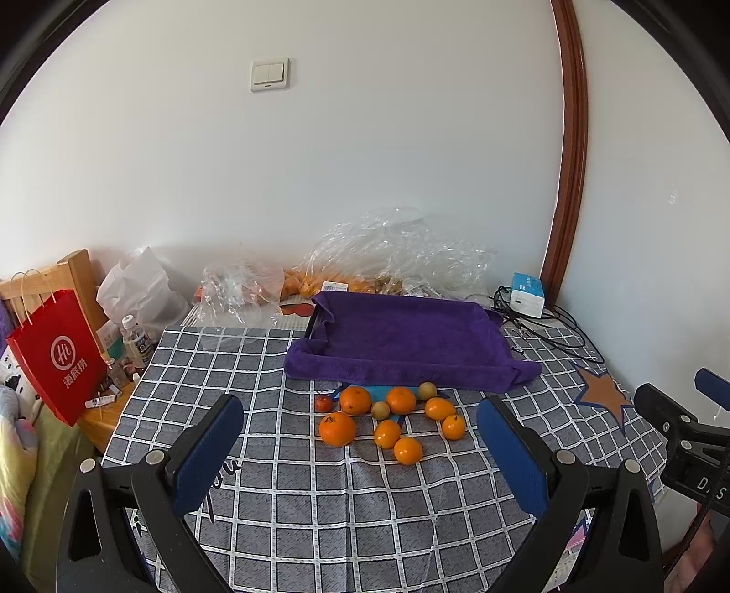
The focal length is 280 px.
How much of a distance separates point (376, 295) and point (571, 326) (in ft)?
1.762

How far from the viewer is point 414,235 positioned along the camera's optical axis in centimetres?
63.3

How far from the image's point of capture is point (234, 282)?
520mm

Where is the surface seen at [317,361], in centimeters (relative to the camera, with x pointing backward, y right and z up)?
(-39.3, -6.1, -6.4)

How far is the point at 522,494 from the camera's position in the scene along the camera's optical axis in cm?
6.3

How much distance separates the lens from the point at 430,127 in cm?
52.8

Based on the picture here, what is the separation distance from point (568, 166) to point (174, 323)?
1124 millimetres

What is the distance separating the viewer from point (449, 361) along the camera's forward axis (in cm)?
44.5

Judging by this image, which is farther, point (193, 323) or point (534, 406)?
point (193, 323)

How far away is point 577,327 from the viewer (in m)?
0.600

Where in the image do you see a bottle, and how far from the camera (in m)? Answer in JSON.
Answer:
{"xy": [137, 340], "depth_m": 0.447}

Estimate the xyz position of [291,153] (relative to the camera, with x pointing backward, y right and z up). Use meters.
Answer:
(-0.542, -0.154, 0.365)

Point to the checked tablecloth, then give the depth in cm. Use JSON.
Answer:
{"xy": [320, 502], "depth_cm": 24.3}

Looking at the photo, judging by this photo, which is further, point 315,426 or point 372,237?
point 372,237

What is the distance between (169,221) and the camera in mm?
581

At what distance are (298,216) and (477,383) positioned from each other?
0.518 metres

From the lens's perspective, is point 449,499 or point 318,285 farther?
point 318,285

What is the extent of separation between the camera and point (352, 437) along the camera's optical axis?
30.3 centimetres

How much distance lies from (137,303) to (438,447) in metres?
0.671

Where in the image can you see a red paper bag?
(55, 356)

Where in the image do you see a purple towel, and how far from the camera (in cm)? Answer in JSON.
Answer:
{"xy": [402, 342], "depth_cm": 48.3}
